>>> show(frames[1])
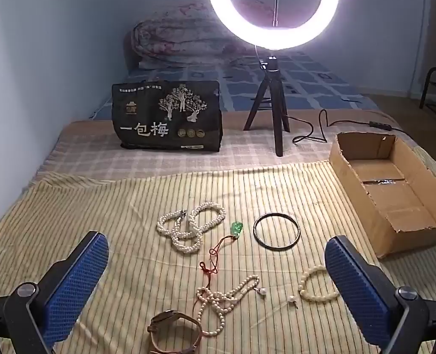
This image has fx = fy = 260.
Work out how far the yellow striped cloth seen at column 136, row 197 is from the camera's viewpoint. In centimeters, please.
44.1 centimetres
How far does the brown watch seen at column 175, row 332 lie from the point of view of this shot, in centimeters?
26.4 centimetres
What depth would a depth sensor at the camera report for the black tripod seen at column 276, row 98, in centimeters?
52.1 centimetres
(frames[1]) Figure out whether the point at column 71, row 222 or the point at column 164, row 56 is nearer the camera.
the point at column 71, row 222
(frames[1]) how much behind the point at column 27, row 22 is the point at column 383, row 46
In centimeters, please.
117.5 centimetres
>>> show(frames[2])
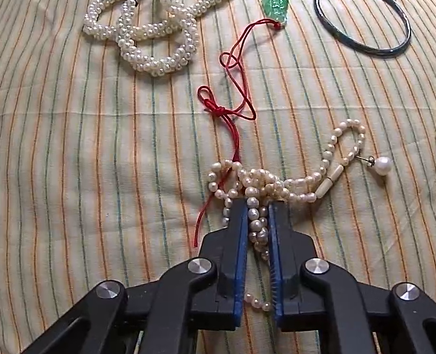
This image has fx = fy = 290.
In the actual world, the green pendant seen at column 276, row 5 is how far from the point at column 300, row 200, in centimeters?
11.6 centimetres
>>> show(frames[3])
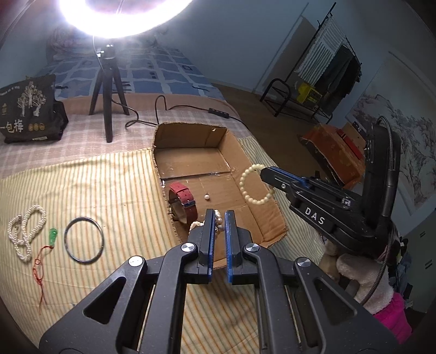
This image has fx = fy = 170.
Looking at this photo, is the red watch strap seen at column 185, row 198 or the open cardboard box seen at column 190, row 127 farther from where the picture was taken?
the open cardboard box
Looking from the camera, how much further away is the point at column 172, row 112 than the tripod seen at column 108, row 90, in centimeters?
19.1 centimetres
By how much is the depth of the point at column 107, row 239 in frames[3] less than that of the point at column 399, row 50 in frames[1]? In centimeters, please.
138.8 centimetres
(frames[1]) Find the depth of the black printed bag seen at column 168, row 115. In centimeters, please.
52.6 centimetres
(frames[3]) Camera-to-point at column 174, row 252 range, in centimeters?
7.1 centimetres
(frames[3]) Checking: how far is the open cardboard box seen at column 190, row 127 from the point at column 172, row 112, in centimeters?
15.5 centimetres
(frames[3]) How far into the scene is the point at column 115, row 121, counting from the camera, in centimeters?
34.5 centimetres
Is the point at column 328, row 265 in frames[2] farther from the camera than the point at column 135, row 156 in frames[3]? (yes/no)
no
